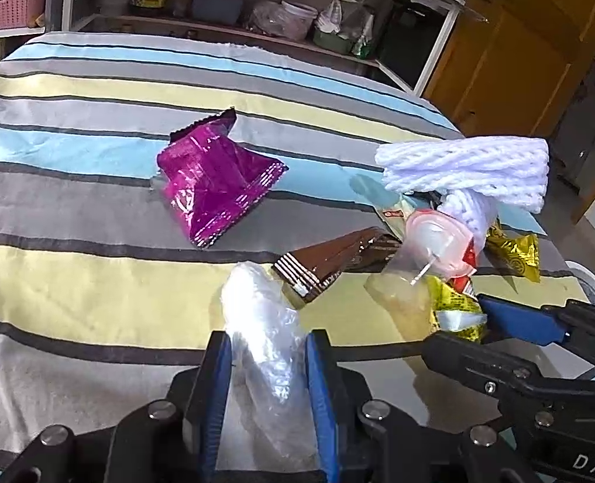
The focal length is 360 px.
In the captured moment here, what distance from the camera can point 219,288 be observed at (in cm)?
15.1

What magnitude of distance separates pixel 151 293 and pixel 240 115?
7.16 inches

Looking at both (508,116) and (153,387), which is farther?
(508,116)

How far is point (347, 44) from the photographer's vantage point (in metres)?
1.09

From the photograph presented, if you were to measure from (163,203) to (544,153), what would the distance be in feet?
0.69

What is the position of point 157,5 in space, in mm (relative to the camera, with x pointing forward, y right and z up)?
(855, -406, 719)

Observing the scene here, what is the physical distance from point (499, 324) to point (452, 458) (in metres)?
0.13

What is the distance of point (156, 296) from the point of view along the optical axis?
0.14 m

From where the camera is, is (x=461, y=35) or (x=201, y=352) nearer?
(x=201, y=352)

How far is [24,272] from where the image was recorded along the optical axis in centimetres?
11.9

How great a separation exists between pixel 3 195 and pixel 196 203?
0.11 meters

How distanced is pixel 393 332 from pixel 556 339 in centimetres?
9.3

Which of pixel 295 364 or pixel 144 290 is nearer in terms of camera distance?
pixel 295 364

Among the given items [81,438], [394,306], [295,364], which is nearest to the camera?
[81,438]

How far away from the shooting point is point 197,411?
75mm

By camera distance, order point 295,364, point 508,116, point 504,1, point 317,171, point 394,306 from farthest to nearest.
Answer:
point 508,116 > point 504,1 > point 317,171 > point 394,306 > point 295,364

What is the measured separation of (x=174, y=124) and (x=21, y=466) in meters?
0.23

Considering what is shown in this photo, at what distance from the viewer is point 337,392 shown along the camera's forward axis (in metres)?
0.09

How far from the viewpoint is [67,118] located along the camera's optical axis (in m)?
0.20

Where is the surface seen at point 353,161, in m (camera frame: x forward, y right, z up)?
(0.274, 0.044, 0.062)

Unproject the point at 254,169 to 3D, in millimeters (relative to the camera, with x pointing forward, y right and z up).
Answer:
(179, -21, 36)

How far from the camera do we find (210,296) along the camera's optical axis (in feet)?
0.48

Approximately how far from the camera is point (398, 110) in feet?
1.38
